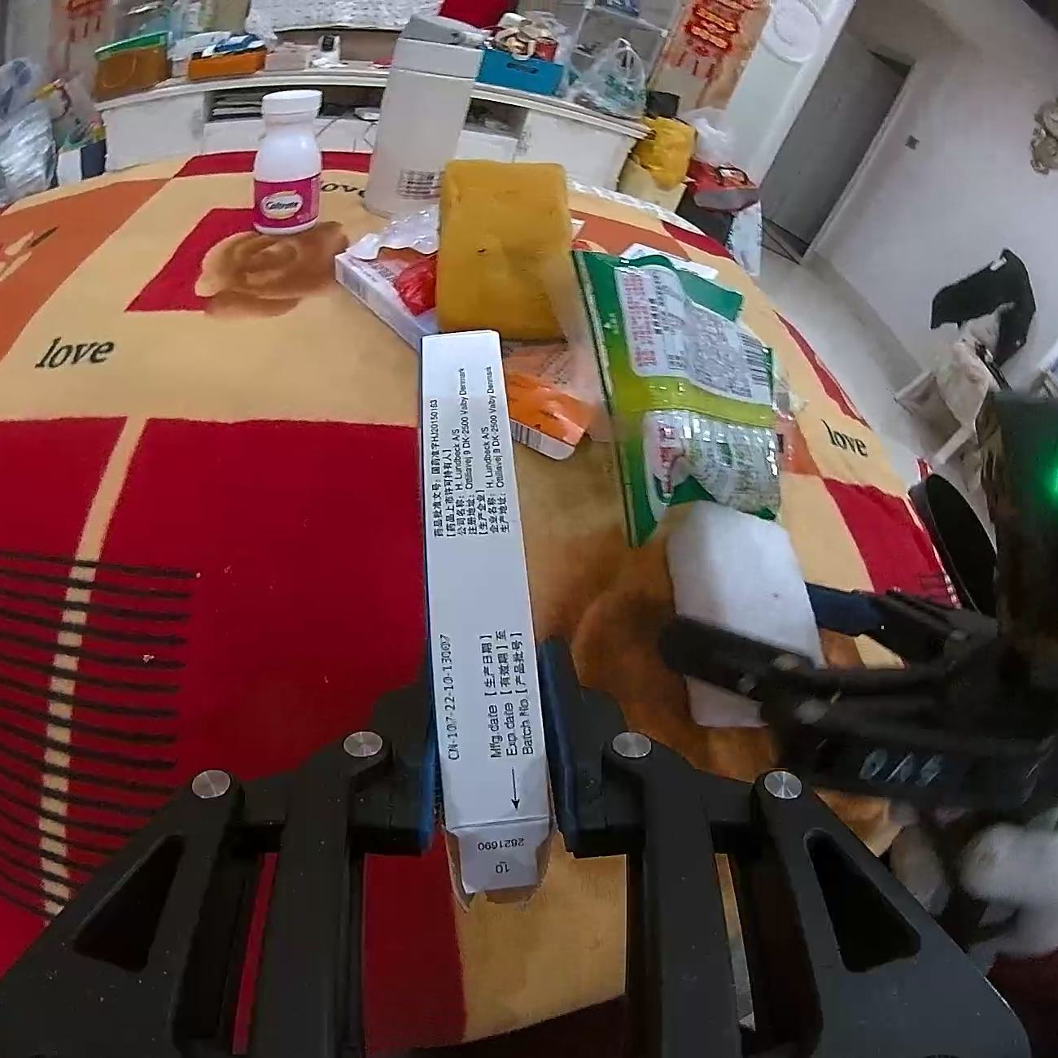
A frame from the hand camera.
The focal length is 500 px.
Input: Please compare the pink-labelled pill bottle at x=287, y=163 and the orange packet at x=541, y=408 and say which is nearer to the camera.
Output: The orange packet is closest.
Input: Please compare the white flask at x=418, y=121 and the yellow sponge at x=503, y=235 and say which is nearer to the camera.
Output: The yellow sponge is closest.
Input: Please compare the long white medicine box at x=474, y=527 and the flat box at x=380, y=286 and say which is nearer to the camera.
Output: The long white medicine box is closest.
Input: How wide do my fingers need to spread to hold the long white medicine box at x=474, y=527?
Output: Around 20 mm, I'd say.
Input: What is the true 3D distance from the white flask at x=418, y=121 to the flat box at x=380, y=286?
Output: Roughly 163 mm in a straight line.
